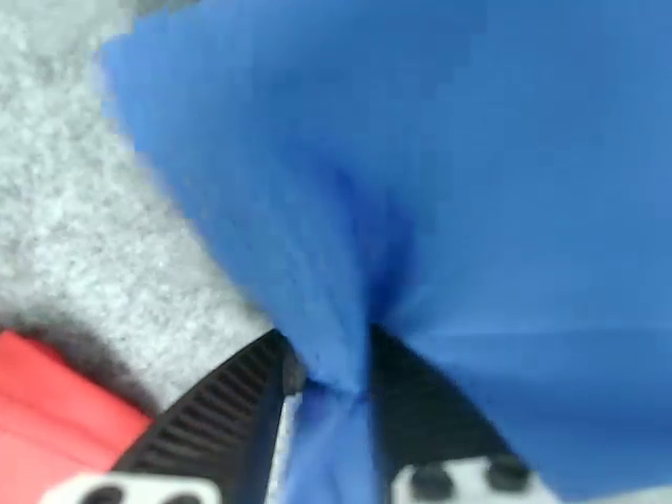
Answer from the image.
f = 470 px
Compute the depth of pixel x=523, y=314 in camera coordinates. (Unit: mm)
Around 118 millimeters
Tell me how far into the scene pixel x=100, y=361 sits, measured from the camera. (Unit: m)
Around 0.119 meters
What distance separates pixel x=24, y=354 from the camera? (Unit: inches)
Around 3.9 inches
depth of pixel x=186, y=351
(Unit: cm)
Around 11.9 centimeters
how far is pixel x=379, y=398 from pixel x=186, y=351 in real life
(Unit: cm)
Around 5.1 centimeters
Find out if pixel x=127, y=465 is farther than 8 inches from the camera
No
